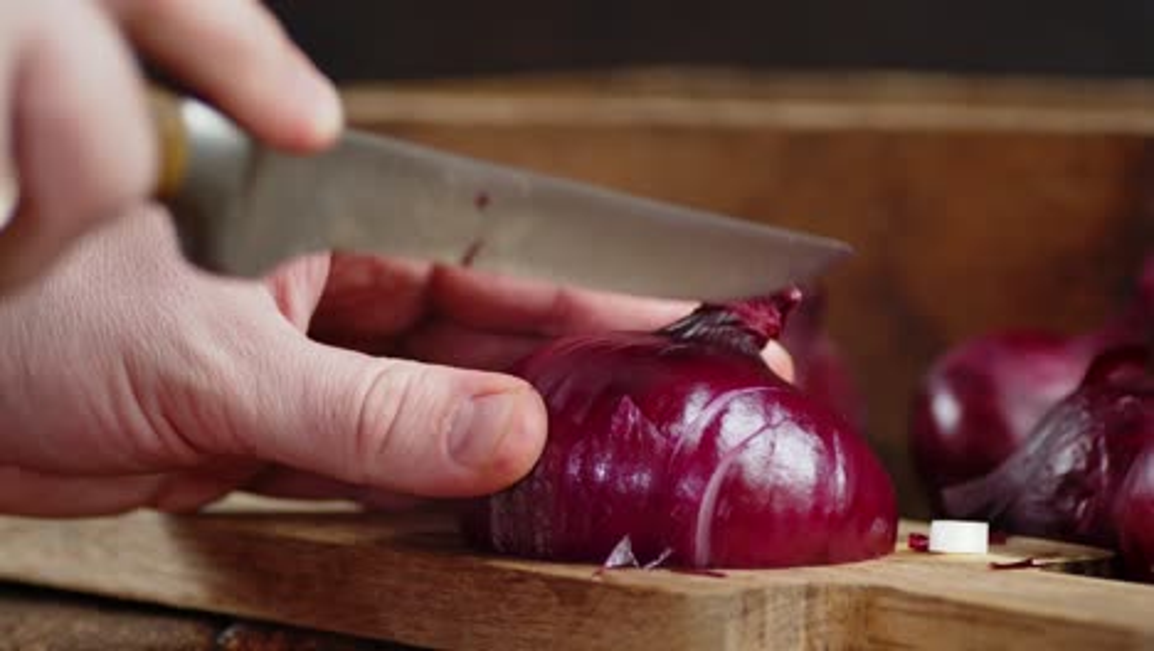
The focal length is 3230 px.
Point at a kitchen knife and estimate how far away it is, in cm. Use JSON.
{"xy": [454, 215], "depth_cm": 59.4}
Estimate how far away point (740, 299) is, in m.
0.650
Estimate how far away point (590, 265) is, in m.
0.617
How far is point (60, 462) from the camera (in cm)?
66.0
